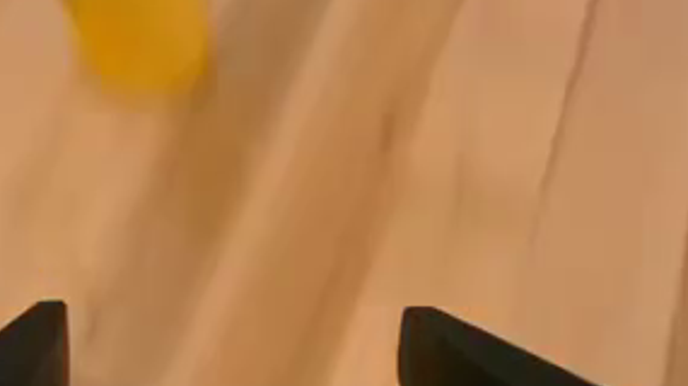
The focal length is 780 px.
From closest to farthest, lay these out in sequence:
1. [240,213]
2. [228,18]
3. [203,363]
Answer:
[203,363]
[240,213]
[228,18]

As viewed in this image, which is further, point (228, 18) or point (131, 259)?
point (228, 18)

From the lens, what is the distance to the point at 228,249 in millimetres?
259

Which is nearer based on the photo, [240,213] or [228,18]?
[240,213]

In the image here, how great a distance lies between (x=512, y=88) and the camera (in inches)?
11.42

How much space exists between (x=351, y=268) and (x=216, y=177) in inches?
2.24

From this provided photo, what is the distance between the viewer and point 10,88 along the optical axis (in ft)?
0.940

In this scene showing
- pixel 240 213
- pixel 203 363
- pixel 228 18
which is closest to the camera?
pixel 203 363

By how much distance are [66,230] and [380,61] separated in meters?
0.129

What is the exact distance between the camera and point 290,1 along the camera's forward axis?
1.008 feet

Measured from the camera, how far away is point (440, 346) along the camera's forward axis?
0.312ft

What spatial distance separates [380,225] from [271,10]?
0.099m

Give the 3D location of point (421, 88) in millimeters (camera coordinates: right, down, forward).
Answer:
(26, -37, 290)

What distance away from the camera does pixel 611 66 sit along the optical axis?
11.61 inches

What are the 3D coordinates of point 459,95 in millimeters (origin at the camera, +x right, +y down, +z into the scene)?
(39, -34, 289)

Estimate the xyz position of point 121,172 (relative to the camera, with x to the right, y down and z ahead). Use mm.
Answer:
(-79, -7, 271)

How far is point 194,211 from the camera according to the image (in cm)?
26.5

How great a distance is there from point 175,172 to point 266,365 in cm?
7.7

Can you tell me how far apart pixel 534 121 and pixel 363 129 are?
57 mm

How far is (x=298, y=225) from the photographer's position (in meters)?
0.263

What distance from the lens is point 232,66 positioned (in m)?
0.293

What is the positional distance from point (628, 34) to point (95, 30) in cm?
18.7
